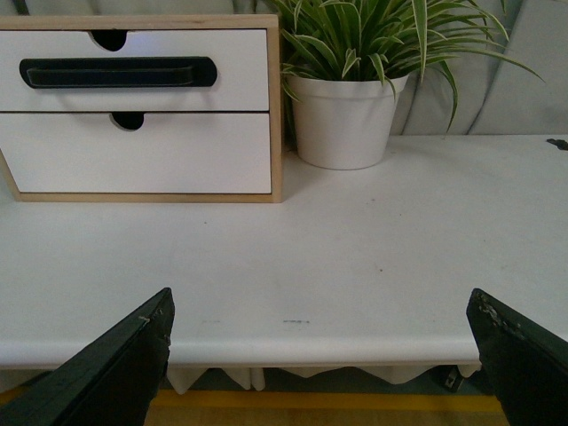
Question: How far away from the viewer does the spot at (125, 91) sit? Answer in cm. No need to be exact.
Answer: 38 centimetres

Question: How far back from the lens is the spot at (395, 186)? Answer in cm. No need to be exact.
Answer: 50 centimetres

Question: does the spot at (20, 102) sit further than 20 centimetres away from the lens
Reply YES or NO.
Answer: YES

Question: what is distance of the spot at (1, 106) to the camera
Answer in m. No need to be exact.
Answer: 0.39 metres

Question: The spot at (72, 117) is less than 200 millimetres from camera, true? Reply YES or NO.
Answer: NO

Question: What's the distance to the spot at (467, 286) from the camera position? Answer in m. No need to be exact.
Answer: 0.33 metres

